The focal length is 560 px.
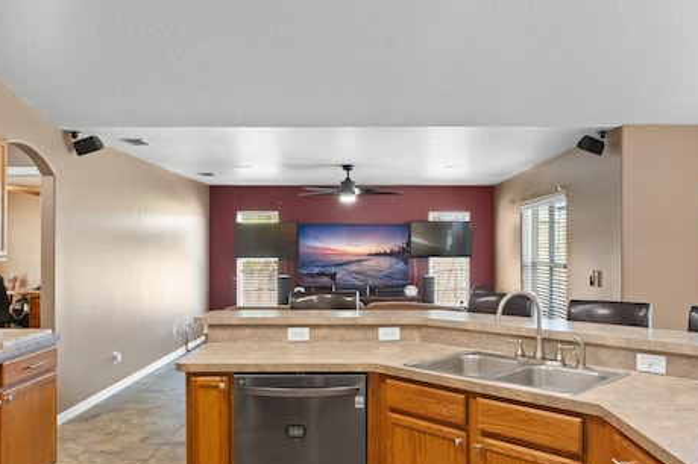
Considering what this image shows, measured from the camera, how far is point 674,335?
2.35 m

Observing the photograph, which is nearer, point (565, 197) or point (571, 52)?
point (571, 52)

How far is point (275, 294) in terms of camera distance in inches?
357

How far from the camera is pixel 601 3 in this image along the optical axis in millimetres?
2964

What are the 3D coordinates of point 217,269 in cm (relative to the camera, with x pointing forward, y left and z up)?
(906, 210, -60)

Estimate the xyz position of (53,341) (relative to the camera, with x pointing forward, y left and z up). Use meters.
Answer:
(3.51, 1.81, -0.68)

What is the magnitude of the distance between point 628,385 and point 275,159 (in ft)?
16.1

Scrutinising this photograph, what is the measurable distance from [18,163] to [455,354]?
16.3 feet

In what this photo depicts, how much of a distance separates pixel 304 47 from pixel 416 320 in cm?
177

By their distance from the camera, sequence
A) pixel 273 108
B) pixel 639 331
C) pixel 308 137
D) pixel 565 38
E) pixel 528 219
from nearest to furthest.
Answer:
pixel 639 331 → pixel 565 38 → pixel 273 108 → pixel 308 137 → pixel 528 219

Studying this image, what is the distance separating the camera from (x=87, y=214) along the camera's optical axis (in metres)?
5.26

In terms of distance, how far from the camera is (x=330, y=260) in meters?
8.89

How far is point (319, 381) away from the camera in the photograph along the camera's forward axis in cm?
253

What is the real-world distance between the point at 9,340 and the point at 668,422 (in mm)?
3216

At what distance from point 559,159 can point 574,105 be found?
74.6 inches

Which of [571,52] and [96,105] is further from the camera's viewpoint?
[96,105]

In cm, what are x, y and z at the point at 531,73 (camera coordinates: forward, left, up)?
(359, -119, 103)

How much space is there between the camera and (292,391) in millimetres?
2519

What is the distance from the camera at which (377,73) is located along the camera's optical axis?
144 inches

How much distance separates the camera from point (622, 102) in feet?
12.6

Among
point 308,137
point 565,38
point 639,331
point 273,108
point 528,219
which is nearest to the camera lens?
point 639,331

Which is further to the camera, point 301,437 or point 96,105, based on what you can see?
point 96,105

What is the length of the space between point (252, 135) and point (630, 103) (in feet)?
9.95
